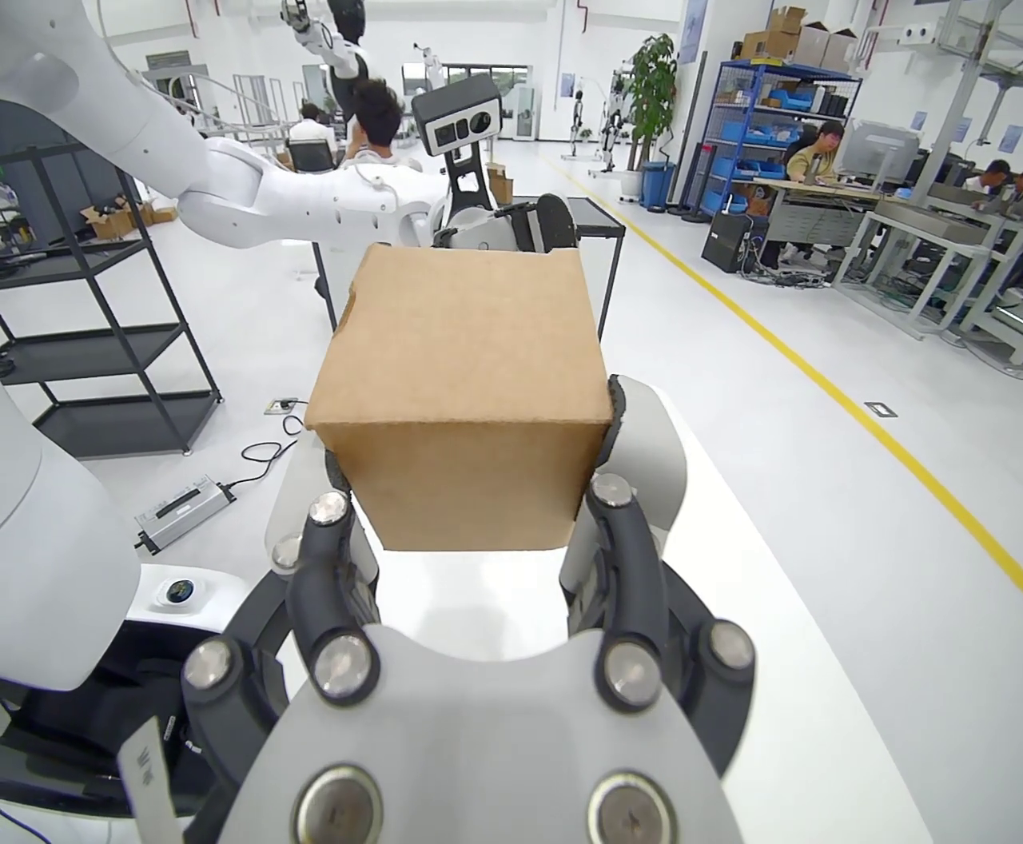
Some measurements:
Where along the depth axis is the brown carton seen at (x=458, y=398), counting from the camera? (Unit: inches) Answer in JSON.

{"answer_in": 3.9}

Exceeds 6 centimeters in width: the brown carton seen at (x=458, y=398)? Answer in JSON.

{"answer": true}

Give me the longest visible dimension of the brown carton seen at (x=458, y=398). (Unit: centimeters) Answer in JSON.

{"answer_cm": 11.4}

